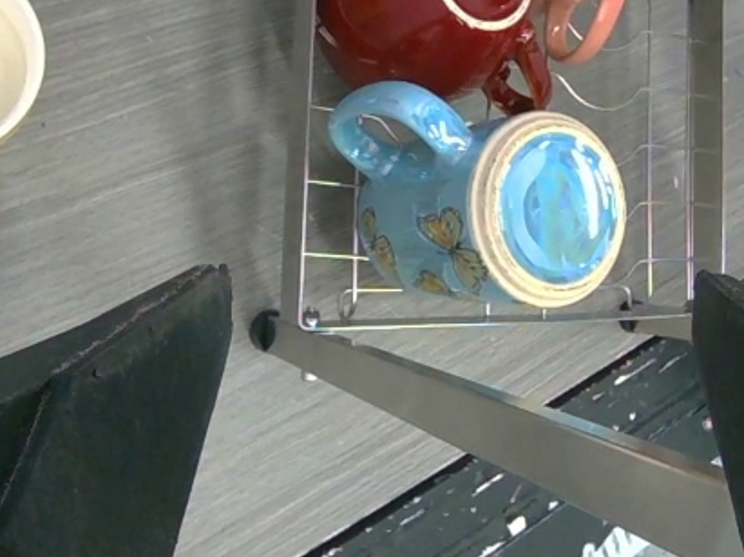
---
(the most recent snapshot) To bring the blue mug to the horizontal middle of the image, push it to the left.
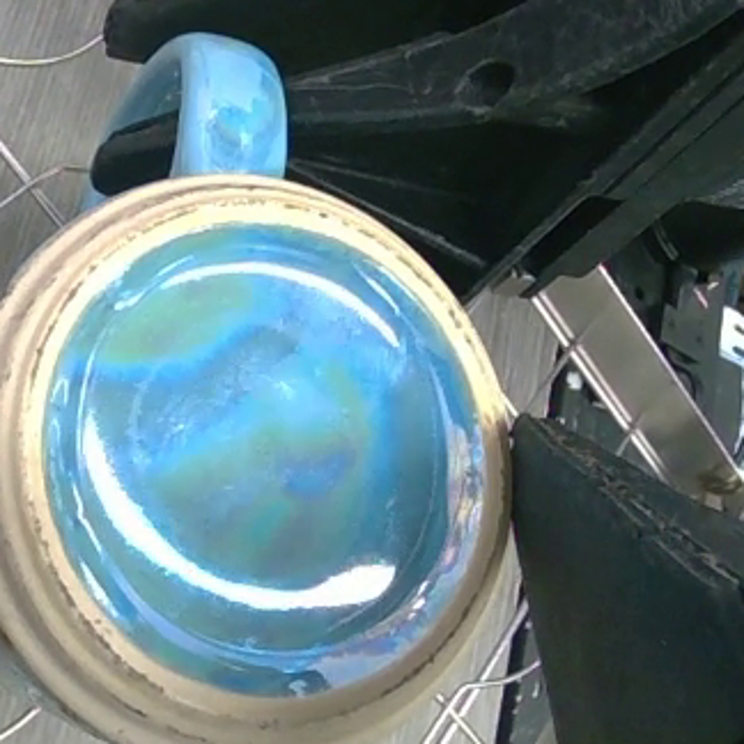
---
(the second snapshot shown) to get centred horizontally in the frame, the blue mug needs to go right.
